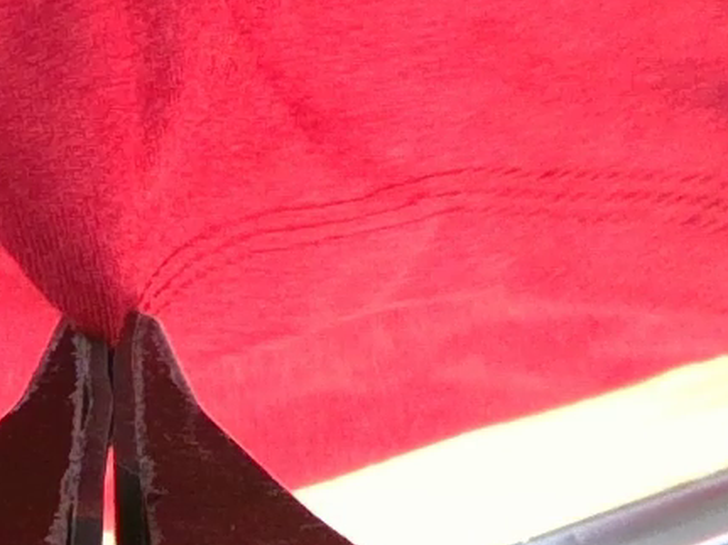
the spot at (318, 280) to the spot at (311, 240) dist (cm):
1.2
nearest to cam (the spot at (627, 43)|the spot at (541, 431)):
spot at (627, 43)
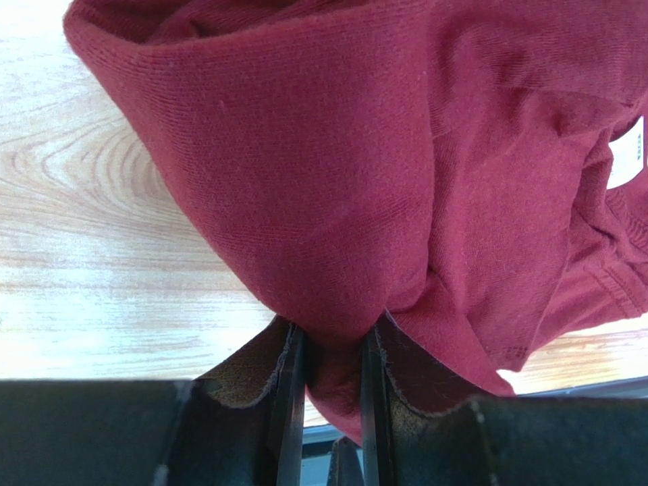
the spot at (598, 341) to the spot at (466, 283) dist (cm):
17.2
nearest to cam (the spot at (509, 116)|the spot at (598, 341)):
spot at (509, 116)
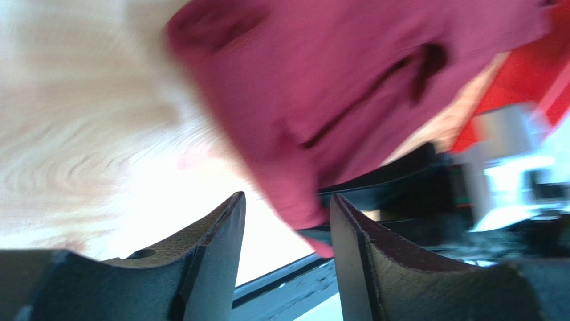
the spot at (67, 117) to the spot at (8, 141) dist (cm):
2.3
nearest to cam (the spot at (169, 277)|the spot at (134, 20)):
spot at (169, 277)
